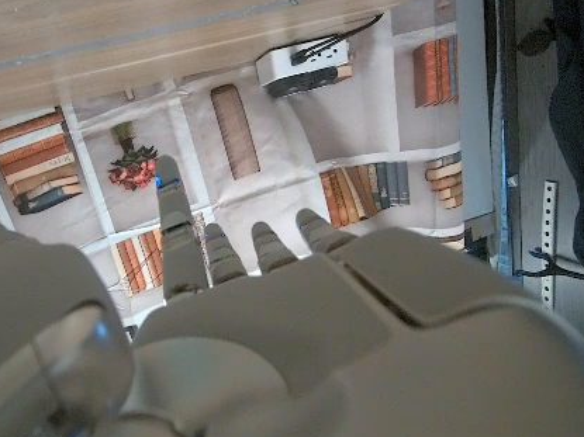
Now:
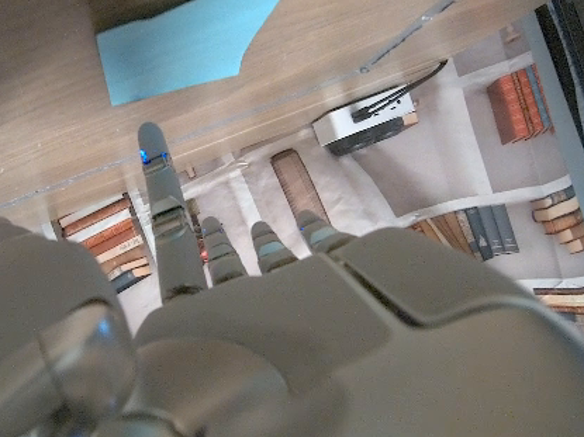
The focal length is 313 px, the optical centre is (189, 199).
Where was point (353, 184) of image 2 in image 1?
[284, 127]
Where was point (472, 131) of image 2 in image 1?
[394, 91]
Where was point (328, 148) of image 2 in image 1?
[267, 88]
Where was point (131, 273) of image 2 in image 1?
[61, 190]
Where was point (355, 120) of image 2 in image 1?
[293, 62]
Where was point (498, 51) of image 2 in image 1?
[430, 15]
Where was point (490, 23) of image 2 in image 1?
out of view
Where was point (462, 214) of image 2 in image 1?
[372, 167]
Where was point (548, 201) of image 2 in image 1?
[439, 163]
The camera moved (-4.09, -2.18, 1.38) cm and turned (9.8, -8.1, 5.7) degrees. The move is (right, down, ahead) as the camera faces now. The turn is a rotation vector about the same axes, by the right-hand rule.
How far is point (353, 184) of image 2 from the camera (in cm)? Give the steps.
Same point in image 1: (284, 127)
Lens distortion: small, but non-square pixels can throw off triangulation
Depth ~ 56.6 cm
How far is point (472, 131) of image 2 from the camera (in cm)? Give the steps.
Same point in image 1: (394, 91)
Lens distortion: small, but non-square pixels can throw off triangulation
Depth ~ 55.3 cm
